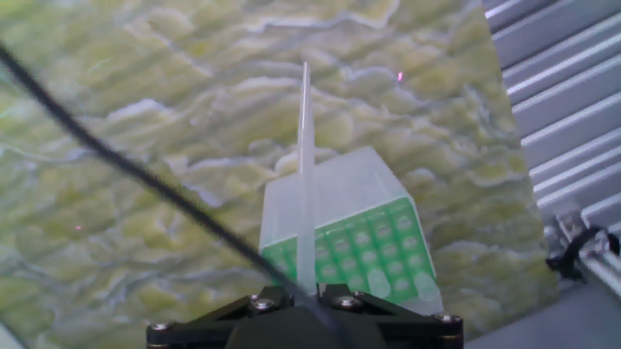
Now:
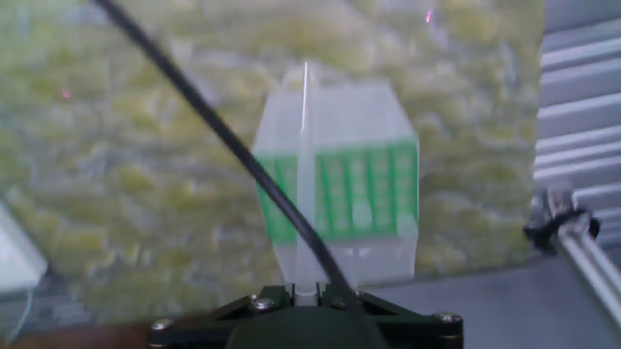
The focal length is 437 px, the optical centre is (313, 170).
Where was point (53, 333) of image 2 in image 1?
out of view
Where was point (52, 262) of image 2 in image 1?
out of view
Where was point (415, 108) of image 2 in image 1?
[404, 165]
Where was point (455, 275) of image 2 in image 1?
[497, 326]
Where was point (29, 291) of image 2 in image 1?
out of view
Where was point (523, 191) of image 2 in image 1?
[532, 222]
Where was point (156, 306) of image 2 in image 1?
out of view
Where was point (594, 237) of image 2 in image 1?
[616, 253]
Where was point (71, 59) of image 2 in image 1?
[79, 196]
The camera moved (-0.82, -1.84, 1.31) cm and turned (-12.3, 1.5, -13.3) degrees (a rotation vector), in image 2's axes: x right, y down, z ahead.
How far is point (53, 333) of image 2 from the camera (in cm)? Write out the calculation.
In image 1: out of view, so can't triangulate
Estimated depth: about 62.0 cm
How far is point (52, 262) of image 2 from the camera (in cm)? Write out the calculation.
In image 1: out of view, so can't triangulate
Estimated depth: about 54.5 cm
